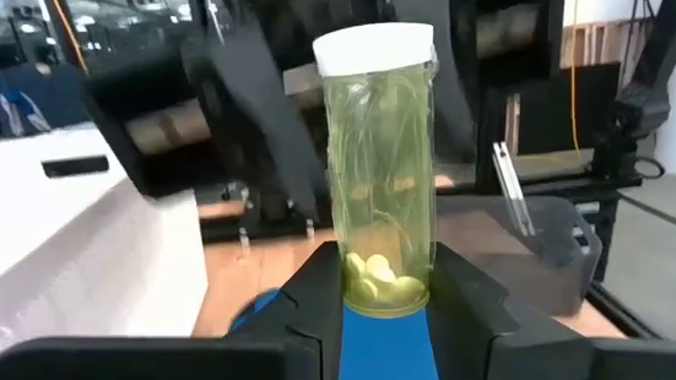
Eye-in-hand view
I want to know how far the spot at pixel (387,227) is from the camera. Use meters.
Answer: Roughly 0.098 m from the viewpoint.
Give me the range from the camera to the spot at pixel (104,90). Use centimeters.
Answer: Roughly 15.9 cm from the viewpoint.
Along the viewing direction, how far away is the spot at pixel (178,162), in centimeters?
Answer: It's roughly 17.8 cm from the lens.
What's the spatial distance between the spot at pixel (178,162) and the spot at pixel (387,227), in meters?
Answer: Close to 0.118 m.
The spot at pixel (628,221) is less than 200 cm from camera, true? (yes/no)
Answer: No.
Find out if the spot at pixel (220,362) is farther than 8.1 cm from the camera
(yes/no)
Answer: No.
